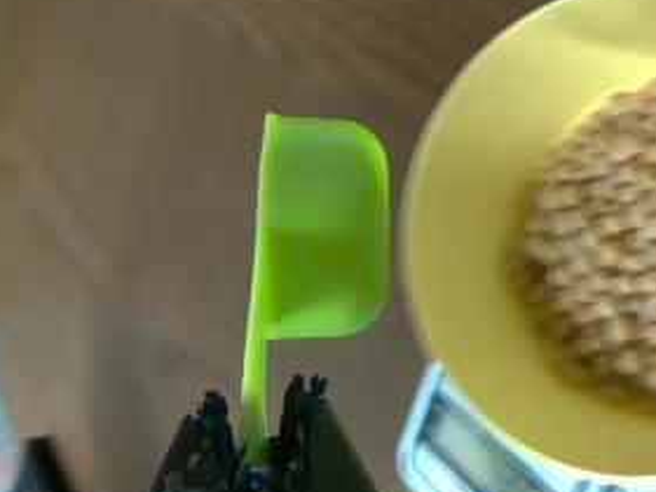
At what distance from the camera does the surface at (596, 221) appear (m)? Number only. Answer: 0.226
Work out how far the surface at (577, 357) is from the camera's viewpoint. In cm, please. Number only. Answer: 22.7
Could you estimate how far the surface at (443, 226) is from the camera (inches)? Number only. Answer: 9.5
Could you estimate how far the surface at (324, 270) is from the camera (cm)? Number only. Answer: 12.6
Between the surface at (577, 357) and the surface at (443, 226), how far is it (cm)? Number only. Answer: 5.3
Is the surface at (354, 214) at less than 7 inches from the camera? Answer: Yes.
